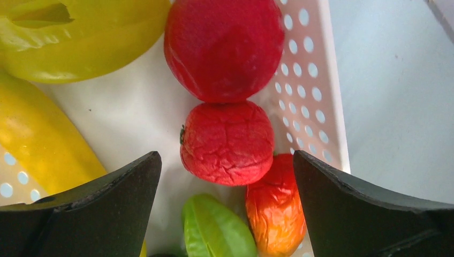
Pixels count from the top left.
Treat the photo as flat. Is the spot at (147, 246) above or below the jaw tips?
below

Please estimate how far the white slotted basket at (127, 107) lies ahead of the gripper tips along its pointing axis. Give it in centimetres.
about 4.6cm

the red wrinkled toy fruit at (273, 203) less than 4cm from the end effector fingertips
no

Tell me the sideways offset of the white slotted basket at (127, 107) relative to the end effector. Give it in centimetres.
7.7cm left

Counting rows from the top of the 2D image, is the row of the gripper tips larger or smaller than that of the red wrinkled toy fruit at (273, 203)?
smaller

